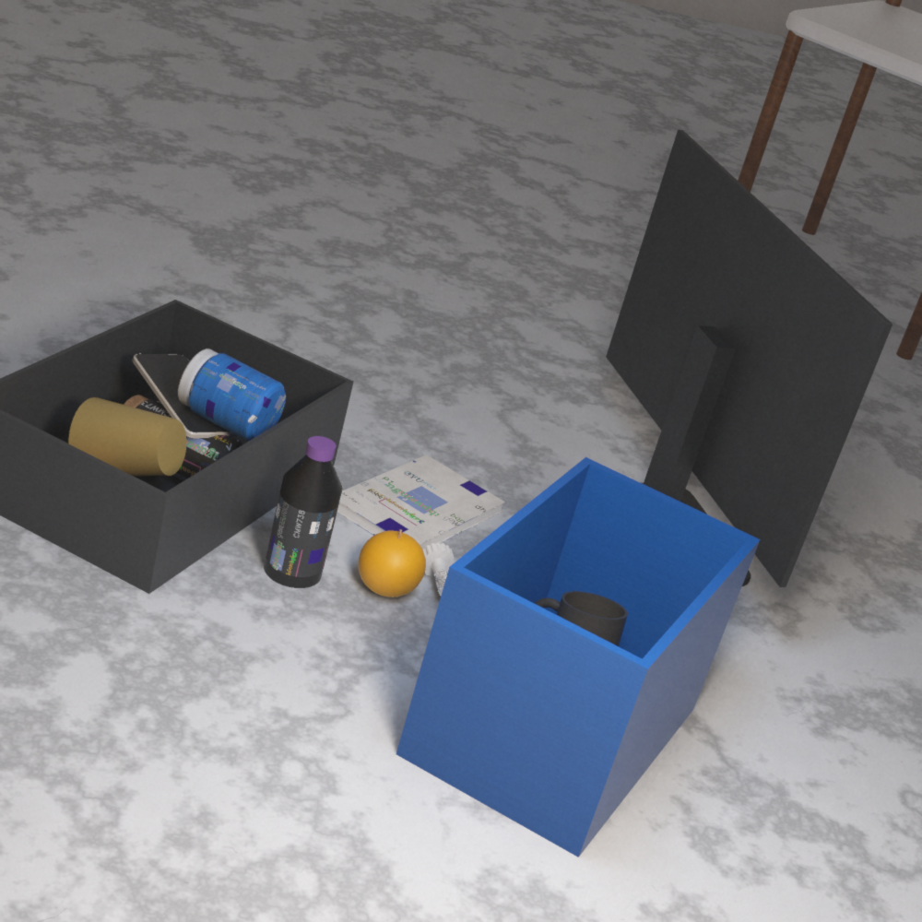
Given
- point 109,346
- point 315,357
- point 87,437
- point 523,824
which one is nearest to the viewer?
point 523,824

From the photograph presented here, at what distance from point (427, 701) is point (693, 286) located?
718 mm

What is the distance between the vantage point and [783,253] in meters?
1.826

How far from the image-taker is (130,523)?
167.8cm

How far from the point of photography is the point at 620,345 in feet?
7.152

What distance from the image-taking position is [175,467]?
5.991ft

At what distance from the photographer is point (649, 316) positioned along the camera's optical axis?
211.0 centimetres

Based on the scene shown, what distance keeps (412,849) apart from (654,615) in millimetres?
404

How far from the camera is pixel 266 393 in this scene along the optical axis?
1.823 metres

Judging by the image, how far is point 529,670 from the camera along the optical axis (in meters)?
1.466

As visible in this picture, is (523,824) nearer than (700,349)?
Yes

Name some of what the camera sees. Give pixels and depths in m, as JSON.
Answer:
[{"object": "bolt", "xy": [438, 562], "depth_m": 1.836}, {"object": "bottle", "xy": [304, 517], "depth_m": 1.729}]

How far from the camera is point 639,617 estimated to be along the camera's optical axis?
1.739 m

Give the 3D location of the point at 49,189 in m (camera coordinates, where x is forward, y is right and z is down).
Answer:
(2.537, -0.635, -0.419)

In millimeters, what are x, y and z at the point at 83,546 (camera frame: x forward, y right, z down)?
(1719, -395, 89)

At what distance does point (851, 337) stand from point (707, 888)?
1.901ft

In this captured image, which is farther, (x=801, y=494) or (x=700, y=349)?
(x=700, y=349)

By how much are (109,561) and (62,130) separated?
1279 millimetres
